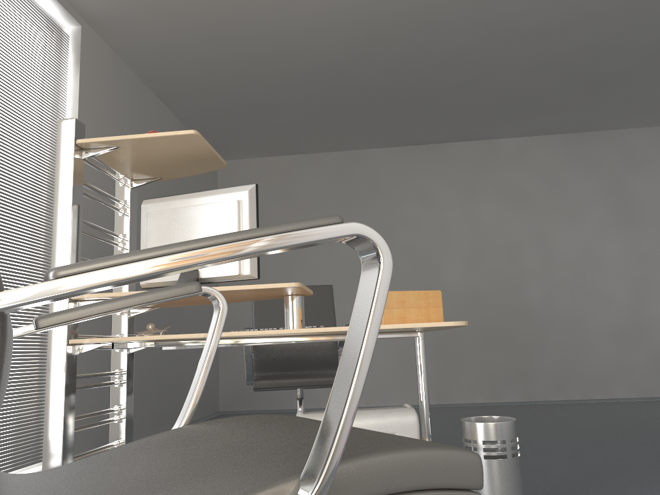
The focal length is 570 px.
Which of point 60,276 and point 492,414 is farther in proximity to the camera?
point 492,414

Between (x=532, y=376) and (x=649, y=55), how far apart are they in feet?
10.9

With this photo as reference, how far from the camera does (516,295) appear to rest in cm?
632

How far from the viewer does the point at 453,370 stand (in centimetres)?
626

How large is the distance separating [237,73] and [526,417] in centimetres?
390

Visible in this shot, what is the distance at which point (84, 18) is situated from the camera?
3.96 meters

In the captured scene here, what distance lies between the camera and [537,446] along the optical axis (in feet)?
11.8

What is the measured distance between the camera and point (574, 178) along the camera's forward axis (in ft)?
21.2

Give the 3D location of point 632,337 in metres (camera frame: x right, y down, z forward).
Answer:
(3.23, 0.96, 6.11)

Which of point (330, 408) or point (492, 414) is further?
point (492, 414)

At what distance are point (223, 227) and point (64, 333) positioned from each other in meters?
0.68

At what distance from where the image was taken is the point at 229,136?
621 centimetres

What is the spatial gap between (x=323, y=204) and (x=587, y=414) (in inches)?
138

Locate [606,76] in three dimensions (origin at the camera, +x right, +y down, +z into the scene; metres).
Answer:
(2.51, -1.55, 5.18)

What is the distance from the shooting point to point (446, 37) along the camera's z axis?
441cm

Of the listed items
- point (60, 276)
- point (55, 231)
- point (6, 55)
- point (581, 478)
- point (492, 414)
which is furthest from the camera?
point (492, 414)

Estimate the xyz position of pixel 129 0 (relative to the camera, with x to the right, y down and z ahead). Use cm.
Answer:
(-133, -164, 379)

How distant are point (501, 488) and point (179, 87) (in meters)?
4.22

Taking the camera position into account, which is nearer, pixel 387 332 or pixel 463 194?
pixel 387 332

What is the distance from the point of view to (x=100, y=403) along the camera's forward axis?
12.8 feet

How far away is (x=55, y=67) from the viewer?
3708 mm

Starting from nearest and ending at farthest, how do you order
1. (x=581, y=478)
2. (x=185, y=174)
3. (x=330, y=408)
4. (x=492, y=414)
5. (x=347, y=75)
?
(x=330, y=408) < (x=185, y=174) < (x=581, y=478) < (x=347, y=75) < (x=492, y=414)

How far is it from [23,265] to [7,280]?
17 centimetres
